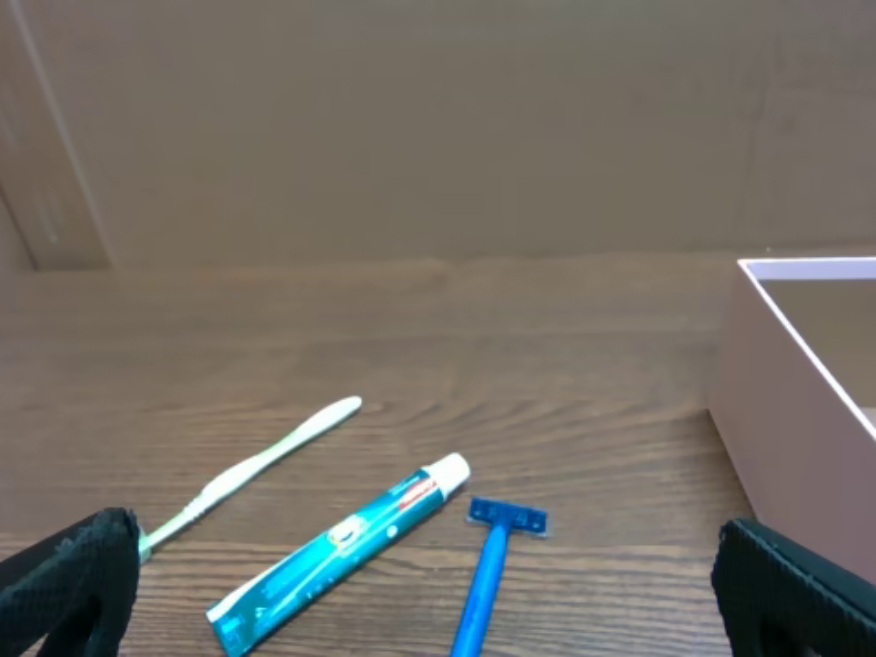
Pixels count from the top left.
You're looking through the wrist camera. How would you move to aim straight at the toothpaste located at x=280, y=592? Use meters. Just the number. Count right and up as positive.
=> (-0.069, -0.155)
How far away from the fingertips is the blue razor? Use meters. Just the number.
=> 0.219
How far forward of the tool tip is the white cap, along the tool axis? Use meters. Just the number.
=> 0.183
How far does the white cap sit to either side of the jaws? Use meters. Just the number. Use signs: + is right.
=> +0.010
